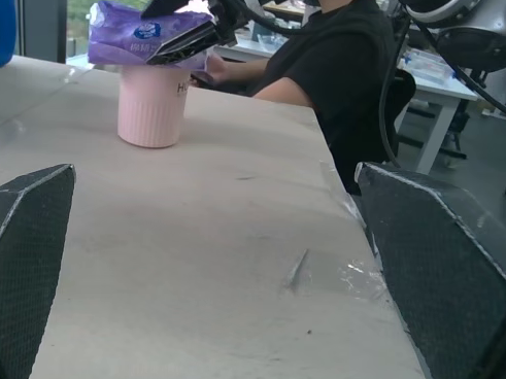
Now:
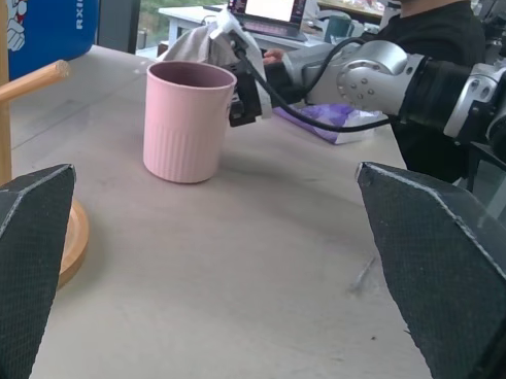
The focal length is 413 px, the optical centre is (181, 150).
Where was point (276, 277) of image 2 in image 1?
[212, 282]
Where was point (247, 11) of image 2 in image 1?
hidden
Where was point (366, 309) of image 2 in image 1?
[301, 303]
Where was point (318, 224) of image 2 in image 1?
[252, 222]
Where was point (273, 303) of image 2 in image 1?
[210, 310]
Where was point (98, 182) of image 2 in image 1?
hidden
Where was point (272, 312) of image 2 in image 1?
[209, 319]
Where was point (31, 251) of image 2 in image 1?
on the gripper
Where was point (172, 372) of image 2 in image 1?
out of view
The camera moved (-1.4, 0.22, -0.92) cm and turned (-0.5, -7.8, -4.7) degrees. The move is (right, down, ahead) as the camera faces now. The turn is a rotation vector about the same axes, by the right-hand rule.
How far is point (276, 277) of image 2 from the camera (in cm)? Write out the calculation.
Match in image 1: (212, 282)
Lens distortion: small
Without the rotation = (212, 282) rotated by (0.5, 7.8, 4.7) degrees = (258, 285)
Parallax in x = 258 − 276 = -18 px
Pixels from centre = 258 − 181 = 77 px
Depth = (focal length × move right − pixels from centre × move ahead) / parallax = (413 × (-1.4) − 77 × (-0.92)) / (-18) = (-578.2 − (-70.84)) / (-18) = -507.36 / (-18) = 28.2 cm
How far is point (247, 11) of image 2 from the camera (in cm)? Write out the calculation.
Match in image 1: hidden, so can't triangulate
Depth by eye ≈ 152.3 cm
